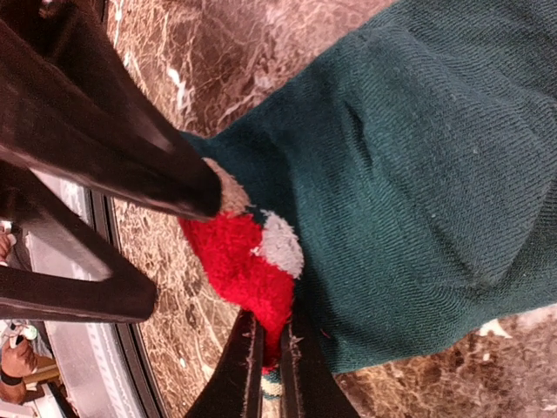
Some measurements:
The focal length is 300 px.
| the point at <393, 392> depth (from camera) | 7 cm |
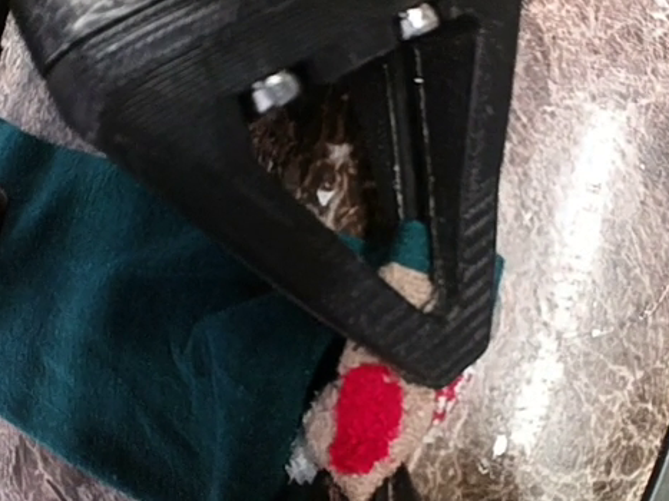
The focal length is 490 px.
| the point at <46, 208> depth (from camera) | 12 cm |
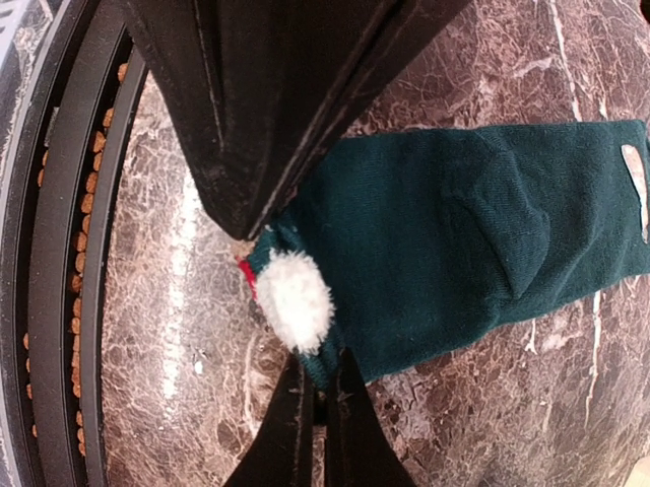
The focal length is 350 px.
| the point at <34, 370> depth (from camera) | 11 cm |
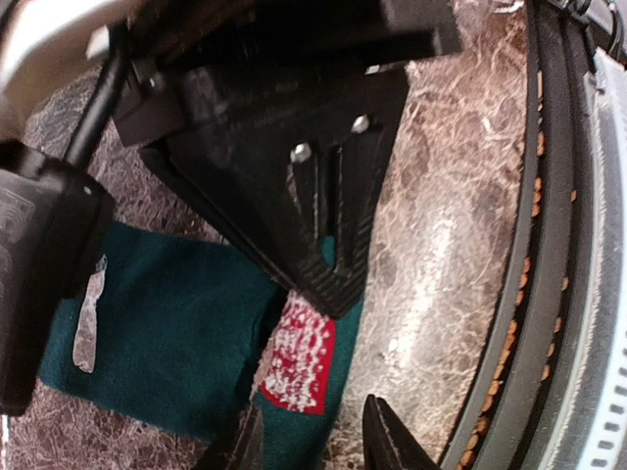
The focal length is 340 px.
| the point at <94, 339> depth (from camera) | 12 cm |
